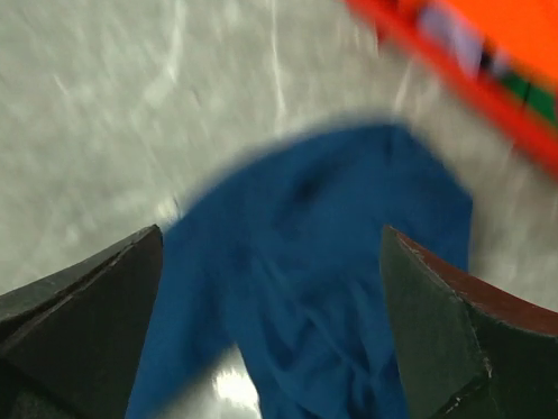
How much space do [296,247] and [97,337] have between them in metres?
0.233

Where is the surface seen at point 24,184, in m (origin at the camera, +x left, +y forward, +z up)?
(0.281, 0.486, 0.027)

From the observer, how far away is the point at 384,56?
0.391m

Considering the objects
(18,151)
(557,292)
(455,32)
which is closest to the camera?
(455,32)

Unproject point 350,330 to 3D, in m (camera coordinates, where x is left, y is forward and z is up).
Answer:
(-0.051, 0.318, -0.086)

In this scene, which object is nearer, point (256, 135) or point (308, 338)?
point (308, 338)

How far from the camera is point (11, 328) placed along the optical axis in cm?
7.2

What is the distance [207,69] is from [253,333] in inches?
10.30

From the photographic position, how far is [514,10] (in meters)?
0.276

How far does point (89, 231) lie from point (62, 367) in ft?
1.290

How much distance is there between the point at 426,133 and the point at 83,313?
13.09 inches

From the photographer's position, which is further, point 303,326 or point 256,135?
point 256,135

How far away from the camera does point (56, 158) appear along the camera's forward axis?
479 mm

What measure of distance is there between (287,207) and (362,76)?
14.7 cm

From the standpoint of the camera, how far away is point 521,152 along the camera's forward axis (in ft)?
1.133

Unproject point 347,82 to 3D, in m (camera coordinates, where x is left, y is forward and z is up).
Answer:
(-0.063, 0.397, 0.116)

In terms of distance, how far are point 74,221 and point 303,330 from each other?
27.3 centimetres

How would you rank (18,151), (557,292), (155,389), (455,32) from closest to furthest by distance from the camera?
(455,32), (557,292), (155,389), (18,151)

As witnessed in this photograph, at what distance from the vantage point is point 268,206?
1.135 feet

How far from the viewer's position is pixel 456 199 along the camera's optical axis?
0.320m

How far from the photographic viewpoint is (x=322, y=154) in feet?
1.103

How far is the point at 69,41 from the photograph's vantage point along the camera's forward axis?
0.505 meters

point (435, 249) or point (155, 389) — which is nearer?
point (435, 249)
